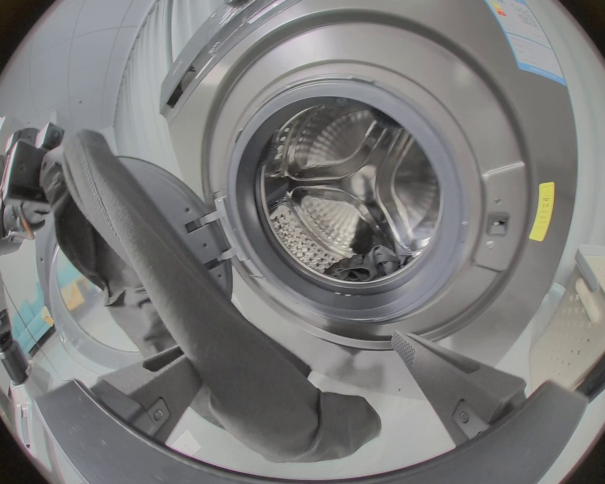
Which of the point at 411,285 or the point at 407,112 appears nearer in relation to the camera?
the point at 407,112

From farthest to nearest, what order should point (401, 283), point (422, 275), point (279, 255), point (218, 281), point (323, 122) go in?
point (323, 122) → point (279, 255) → point (218, 281) → point (401, 283) → point (422, 275)

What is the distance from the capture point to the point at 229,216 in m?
0.291

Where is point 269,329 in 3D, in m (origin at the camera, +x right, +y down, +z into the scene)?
(-0.091, 0.238, 0.438)

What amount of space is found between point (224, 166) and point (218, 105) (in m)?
0.094

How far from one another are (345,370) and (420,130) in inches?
18.10

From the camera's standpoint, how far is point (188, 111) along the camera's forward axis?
219 millimetres

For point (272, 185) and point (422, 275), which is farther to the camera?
point (272, 185)

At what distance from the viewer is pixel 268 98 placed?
15.8 centimetres

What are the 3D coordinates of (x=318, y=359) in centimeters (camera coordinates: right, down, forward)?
(4.0, 29.9, 38.4)

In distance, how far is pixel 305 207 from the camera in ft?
1.871

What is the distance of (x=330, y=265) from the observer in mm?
513

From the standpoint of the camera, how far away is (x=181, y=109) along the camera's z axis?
8.77 inches

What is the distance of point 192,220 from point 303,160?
1.210 ft

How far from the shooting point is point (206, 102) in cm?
19.3

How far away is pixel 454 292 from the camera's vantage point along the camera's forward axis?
0.499 ft

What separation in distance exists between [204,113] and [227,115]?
0.047 metres

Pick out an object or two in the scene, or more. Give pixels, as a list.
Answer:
- garment (186,295)
